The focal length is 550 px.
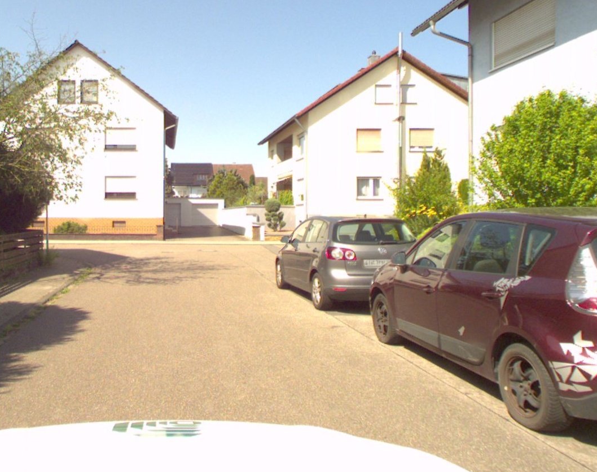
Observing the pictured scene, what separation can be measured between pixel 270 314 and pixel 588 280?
497cm

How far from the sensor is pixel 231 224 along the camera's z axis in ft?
143

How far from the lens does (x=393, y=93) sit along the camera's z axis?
33.9 metres

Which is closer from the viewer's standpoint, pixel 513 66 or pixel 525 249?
pixel 525 249

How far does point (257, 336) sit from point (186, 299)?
3.02m

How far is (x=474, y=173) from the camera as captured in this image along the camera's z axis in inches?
402

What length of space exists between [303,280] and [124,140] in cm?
2323

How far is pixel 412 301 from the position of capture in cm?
642

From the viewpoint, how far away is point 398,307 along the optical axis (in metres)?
6.83

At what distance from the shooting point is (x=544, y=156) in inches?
379

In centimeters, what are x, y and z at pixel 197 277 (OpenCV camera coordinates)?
(-252, 100, 1325)

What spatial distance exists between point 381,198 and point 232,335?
89.7 feet

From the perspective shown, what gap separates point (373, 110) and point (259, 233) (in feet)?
32.7

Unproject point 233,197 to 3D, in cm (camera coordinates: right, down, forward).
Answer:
(-621, -338, 4994)

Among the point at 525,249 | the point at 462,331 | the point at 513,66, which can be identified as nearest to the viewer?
the point at 525,249

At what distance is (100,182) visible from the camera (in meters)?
30.0

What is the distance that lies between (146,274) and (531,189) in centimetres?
858

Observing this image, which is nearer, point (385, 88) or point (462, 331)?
point (462, 331)

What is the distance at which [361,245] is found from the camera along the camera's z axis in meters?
9.16

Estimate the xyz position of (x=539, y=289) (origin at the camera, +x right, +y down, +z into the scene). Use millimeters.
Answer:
(1619, 367, 4565)

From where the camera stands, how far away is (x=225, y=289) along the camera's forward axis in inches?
437

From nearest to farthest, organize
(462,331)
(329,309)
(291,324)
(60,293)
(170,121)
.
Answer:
(462,331), (291,324), (329,309), (60,293), (170,121)

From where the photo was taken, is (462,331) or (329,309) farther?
(329,309)
